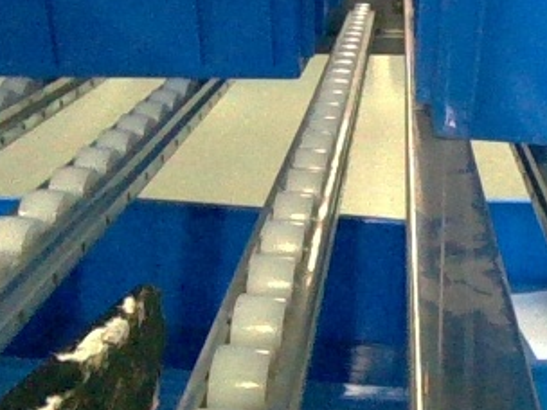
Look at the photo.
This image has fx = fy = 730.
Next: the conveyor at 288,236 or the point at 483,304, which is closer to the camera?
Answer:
The point at 483,304.
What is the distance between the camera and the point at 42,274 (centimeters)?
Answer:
41.8 centimeters.
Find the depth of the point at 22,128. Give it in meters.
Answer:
0.695 meters.
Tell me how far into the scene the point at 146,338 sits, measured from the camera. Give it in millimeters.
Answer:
99 millimeters.
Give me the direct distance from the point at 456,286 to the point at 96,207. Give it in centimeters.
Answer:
25.8 centimeters.
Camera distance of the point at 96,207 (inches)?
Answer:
19.2 inches.
